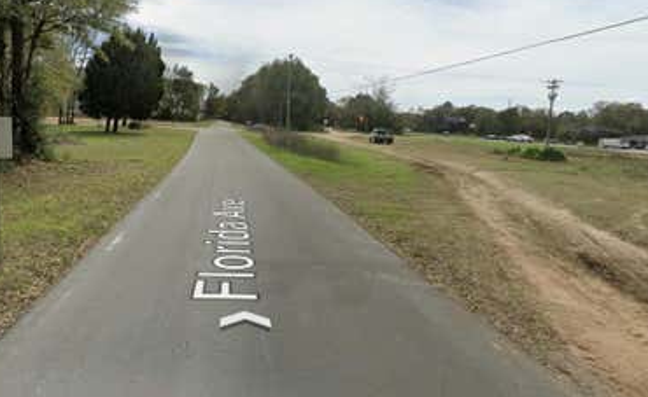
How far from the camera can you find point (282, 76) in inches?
2060

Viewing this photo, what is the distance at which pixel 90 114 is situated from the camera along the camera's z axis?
34.7 meters

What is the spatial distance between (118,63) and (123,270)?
3481cm

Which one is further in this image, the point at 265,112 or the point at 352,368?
the point at 265,112

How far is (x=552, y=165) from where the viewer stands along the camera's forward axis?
29.2 m

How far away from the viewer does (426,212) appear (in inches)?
390

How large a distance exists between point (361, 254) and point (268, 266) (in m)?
1.58

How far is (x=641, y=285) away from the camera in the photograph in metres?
6.59

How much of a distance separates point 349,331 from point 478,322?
144cm

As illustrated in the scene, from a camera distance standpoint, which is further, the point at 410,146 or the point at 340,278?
the point at 410,146

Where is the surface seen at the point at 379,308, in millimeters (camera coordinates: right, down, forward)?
(510, 1135, 4509)

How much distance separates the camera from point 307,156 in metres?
22.1

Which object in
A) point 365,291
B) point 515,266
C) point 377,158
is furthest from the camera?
point 377,158

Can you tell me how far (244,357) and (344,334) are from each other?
0.98 meters

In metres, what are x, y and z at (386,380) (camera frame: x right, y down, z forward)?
(0.41, 1.34, 3.27)

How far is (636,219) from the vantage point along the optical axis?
1106cm

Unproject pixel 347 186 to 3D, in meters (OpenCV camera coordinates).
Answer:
(0.58, -0.43, 12.66)

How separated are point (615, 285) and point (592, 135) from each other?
96831mm

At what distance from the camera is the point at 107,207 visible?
7.72 m

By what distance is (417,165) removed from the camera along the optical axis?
21.8 metres

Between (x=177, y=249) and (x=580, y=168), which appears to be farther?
(x=580, y=168)

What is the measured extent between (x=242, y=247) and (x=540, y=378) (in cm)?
376

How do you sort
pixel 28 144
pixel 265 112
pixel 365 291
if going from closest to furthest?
pixel 365 291 < pixel 28 144 < pixel 265 112
